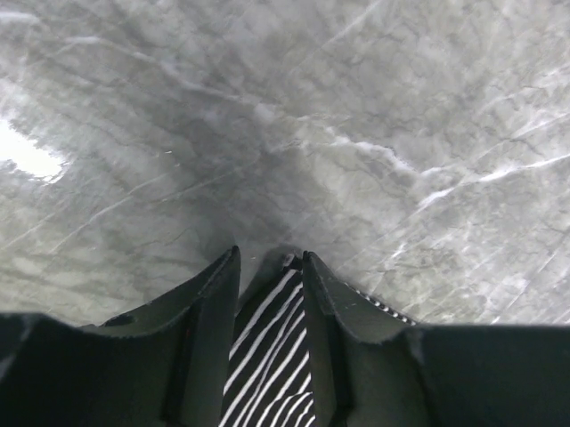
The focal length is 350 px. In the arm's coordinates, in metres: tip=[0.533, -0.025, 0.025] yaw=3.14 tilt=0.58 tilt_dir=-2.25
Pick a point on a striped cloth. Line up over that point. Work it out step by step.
Striped cloth: pixel (268, 393)
Going straight down, the gripper lands at: (264, 248)
Error right in the picture ≈ 0.002 m
Error up in the picture ≈ -0.098 m
Picture right, in the arm's axes = (cos(yaw), sin(yaw)) = (cos(3.14), sin(3.14)) = (-1.000, 0.002)
Picture up, in the arm's axes = (-sin(yaw), cos(yaw)) = (-0.002, -1.000)
Move = error right × picture right + error up × picture up = 0.002 × (-1.000, 0.002) + (-0.098) × (-0.002, -1.000) = (-0.002, 0.098) m
Goal = tip + move = (0.533, -0.025) + (-0.002, 0.098) = (0.531, 0.073) m
Distance to move = √((-0.002)² + 0.098²) = 0.098 m
Lined up to begin with (within 0.02 m)? 0.098 ≥ 0.02, so no
